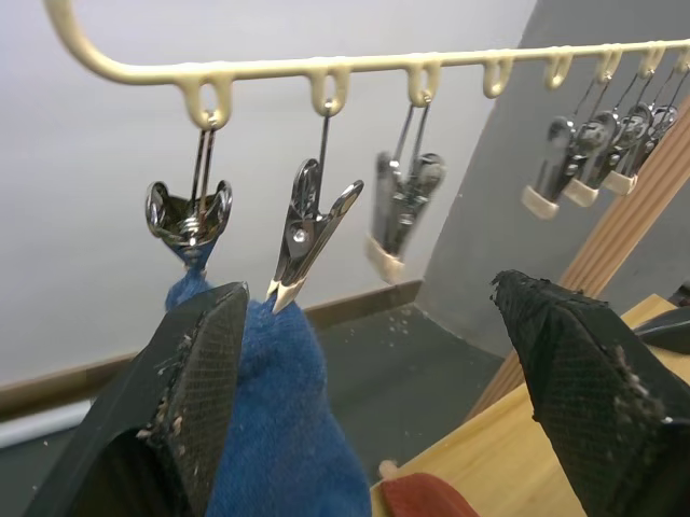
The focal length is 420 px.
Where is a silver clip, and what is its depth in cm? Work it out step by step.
Location: (307, 231)
Opposite edges: (290, 202), (339, 222)
Size in pixels = √((339 − 290)² + (222 − 202)²) = 53 px
Real size ≈ 2.0 cm
Depth = focal length × real size ÷ size in pixels = 420 × 2.0 ÷ 53 = 15.8 cm
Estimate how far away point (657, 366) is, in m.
0.06
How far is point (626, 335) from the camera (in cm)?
7.0
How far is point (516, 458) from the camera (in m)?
0.30
